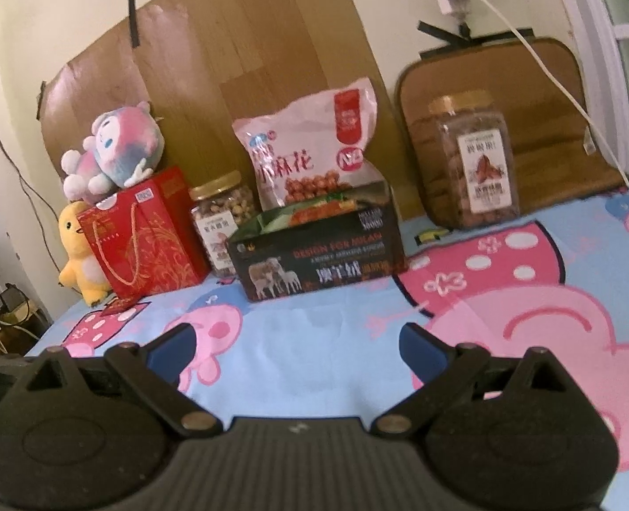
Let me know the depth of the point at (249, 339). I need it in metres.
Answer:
Around 0.333 m
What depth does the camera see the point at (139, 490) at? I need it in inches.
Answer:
Around 1.4 in
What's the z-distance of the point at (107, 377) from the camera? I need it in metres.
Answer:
Around 0.071 m
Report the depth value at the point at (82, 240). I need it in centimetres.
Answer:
Around 52.6 cm
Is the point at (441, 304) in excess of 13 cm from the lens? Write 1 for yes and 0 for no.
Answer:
1
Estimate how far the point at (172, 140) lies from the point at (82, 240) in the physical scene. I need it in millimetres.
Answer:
Around 266 mm
